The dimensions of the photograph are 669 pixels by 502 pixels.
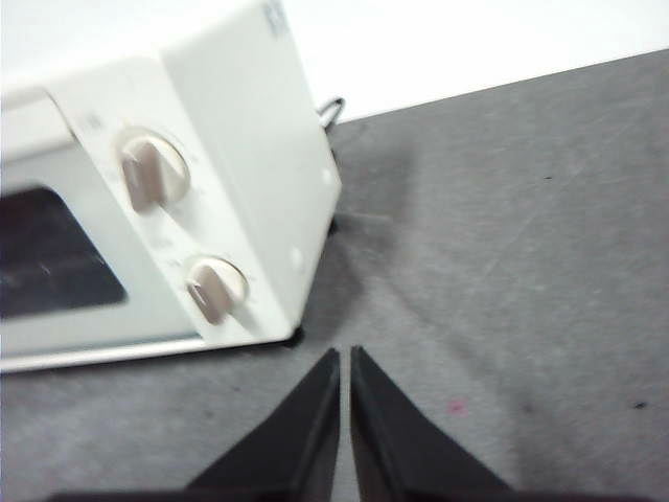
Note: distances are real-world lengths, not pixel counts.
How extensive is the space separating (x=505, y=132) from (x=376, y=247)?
232 millimetres

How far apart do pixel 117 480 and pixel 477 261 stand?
0.274 meters

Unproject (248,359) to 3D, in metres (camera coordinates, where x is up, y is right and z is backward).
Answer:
(-0.078, -0.067, -0.333)

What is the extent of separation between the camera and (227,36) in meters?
0.268

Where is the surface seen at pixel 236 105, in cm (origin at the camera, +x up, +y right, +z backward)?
(8.2, -6.0, -26.7)

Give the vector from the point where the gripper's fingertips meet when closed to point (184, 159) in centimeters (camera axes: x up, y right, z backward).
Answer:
(7.4, -8.0, -11.1)

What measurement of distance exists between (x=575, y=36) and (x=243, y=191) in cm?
55.1

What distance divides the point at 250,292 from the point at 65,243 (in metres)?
0.116

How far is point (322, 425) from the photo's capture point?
8.6 cm

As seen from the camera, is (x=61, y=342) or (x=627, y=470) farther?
(x=61, y=342)

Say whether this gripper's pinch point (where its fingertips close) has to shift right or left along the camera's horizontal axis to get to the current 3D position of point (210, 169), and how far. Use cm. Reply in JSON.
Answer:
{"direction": "left", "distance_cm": 6.7}

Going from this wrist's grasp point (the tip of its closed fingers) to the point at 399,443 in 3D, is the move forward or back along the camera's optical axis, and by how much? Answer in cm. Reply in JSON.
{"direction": "back", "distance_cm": 4.7}

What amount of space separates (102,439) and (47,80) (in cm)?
22.1

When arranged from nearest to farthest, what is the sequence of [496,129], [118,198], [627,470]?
1. [627,470]
2. [118,198]
3. [496,129]

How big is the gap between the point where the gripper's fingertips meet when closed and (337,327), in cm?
21.3

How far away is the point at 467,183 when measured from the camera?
1.494 ft

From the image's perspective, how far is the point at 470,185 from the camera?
1.476 feet

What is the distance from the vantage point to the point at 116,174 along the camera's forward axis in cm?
24.5

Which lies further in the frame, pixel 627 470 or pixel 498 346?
pixel 498 346

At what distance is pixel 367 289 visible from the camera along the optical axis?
0.362 metres

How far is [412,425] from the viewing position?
8.2 cm

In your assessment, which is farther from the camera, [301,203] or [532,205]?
[532,205]

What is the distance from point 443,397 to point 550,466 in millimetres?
63

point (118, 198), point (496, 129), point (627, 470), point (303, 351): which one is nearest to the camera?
point (627, 470)

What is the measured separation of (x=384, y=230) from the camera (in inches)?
16.78

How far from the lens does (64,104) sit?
0.746 feet

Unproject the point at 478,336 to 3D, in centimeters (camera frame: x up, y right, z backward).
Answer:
(-5.4, 8.3, -29.1)
